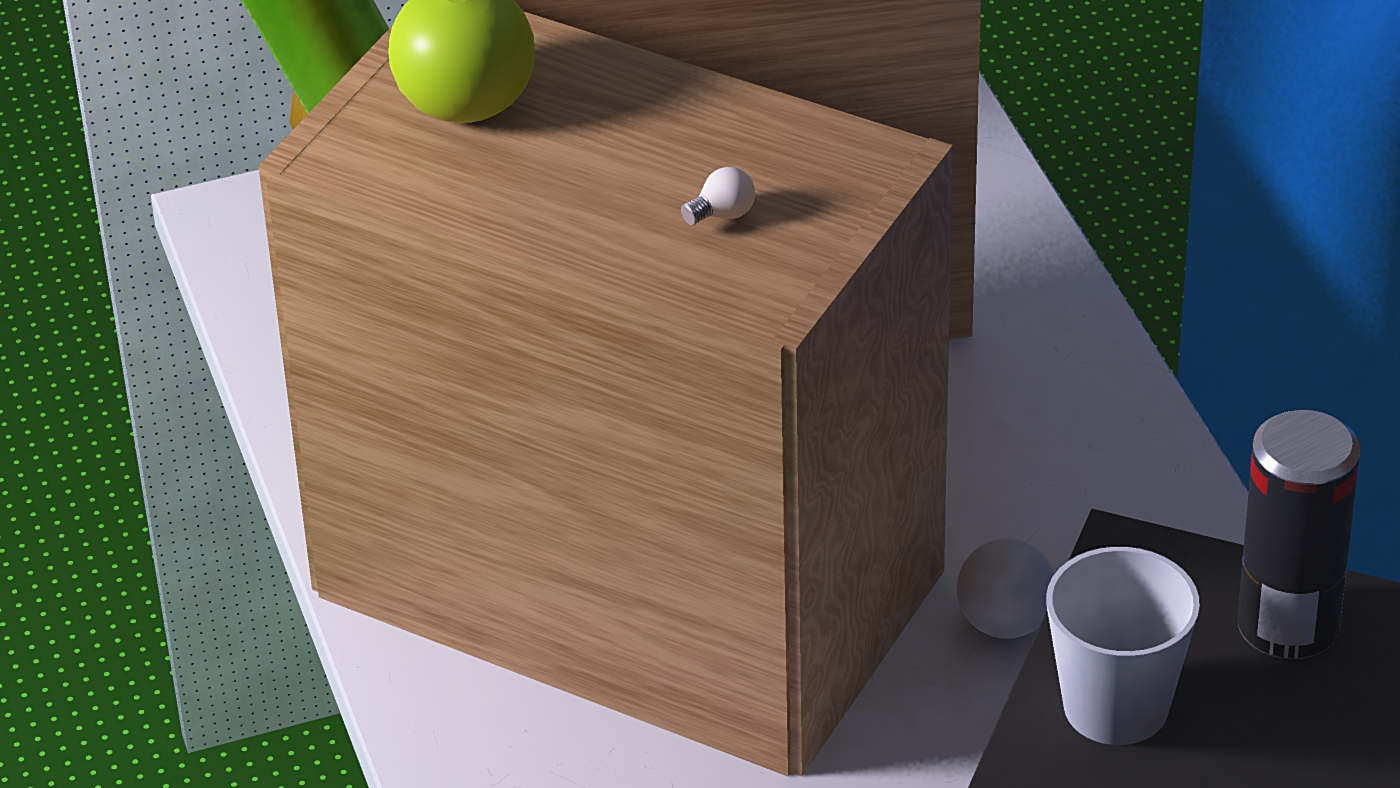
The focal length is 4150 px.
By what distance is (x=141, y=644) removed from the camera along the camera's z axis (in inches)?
133.42

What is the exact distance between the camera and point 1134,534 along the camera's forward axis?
2215 millimetres

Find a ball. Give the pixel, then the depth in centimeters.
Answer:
(1005, 588), 232.3 centimeters

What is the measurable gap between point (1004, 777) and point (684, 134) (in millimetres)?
385

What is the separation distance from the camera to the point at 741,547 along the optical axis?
2.185 meters

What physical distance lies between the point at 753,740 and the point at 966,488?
25.2 cm

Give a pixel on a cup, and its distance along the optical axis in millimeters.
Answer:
[1120,640], 2128 millimeters

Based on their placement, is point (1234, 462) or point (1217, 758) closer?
point (1217, 758)

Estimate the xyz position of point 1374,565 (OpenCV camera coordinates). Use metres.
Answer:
(0.460, 0.117, 2.831)

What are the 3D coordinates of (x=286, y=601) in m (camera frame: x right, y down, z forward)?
(-0.322, 0.161, 3.226)

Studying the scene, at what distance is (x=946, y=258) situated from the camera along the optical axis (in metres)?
2.236

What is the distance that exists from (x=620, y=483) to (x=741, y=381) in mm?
128

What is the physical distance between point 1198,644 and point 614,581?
32.3 centimetres

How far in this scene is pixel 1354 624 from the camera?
7.093 ft

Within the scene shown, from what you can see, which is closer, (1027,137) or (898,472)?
(898,472)

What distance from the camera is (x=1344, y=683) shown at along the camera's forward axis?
2.131 metres

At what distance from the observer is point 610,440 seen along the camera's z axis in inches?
85.95

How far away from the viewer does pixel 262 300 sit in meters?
2.594

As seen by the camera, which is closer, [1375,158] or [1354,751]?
[1354,751]
